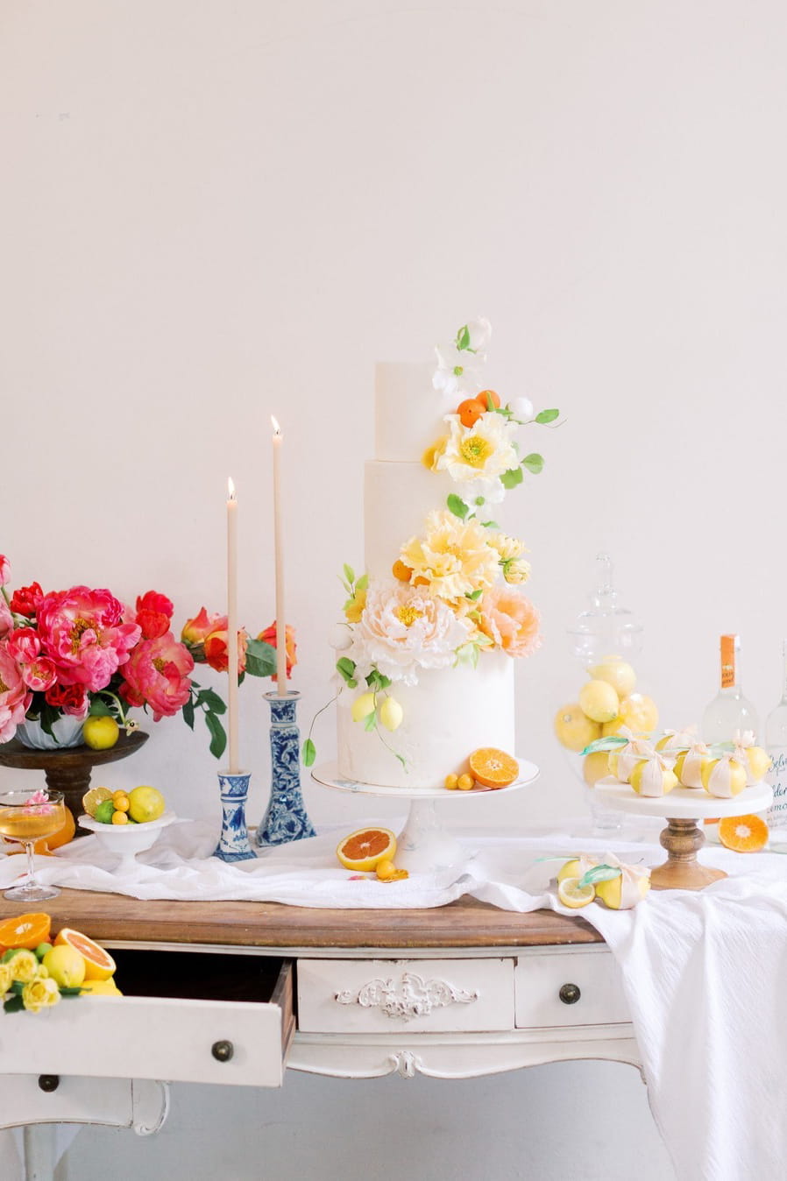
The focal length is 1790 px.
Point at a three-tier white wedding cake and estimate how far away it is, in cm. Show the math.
Pixel: (436, 576)
Endpoints: (414, 784), (464, 328)
Apparent span = √((464 - 414)² + (784 - 328)²) = 459 px
Real span ≈ 55.0 cm
Distance from the camera = focal length · real span / apparent span = 1790 · 55.0 / 459 = 214.5 cm
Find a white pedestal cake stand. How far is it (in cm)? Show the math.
Pixel: (423, 815)
Endpoints: (312, 777), (535, 782)
Apparent span = √((535 - 312)² + (782 - 777)²) = 223 px
Real span ≈ 27.5 cm
Distance from the camera = focal length · real span / apparent span = 1790 · 27.5 / 223 = 220.7 cm
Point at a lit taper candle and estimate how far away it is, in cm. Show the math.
Pixel: (278, 556)
Endpoints: (271, 414), (282, 696)
Apparent span = √((282 - 271)² + (696 - 414)²) = 282 px
Real span ≈ 36.1 cm
Distance from the camera = focal length · real span / apparent span = 1790 · 36.1 / 282 = 229.1 cm
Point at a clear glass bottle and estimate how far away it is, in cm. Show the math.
Pixel: (729, 699)
Endpoints: (726, 740), (733, 635)
Apparent span = √((733 - 726)² + (740 - 635)²) = 105 px
Real span ≈ 13.6 cm
Distance from the camera = focal length · real span / apparent span = 1790 · 13.6 / 105 = 231.8 cm
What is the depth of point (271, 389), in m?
2.54
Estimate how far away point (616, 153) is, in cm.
249.7
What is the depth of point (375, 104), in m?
2.51
